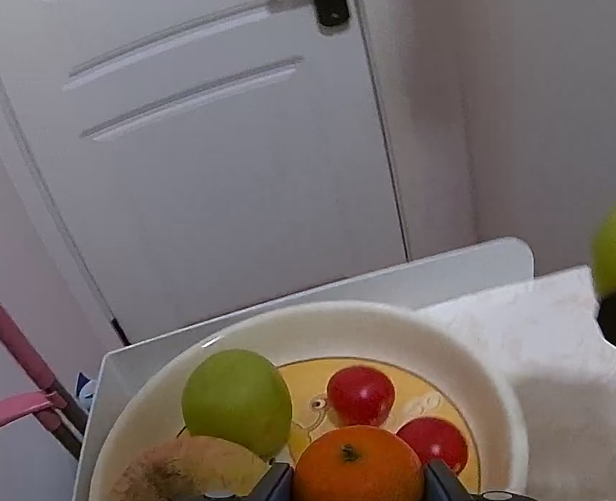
front-most of the white bowl at pixel (501, 401), the point at (356, 436): The point at (356, 436).
the green apple at pixel (237, 401) observed depth: 23.2 cm.
the brownish pear at pixel (181, 472) depth value: 17.8 cm.
estimated depth of the point at (512, 110): 92.1 cm.
est. distance the white bowl at pixel (501, 401) to the green apple at pixel (237, 401): 11.8 cm.
sensor-to-point at (489, 61) distance: 95.6 cm.
camera range to the point at (584, 145): 70.9 cm.
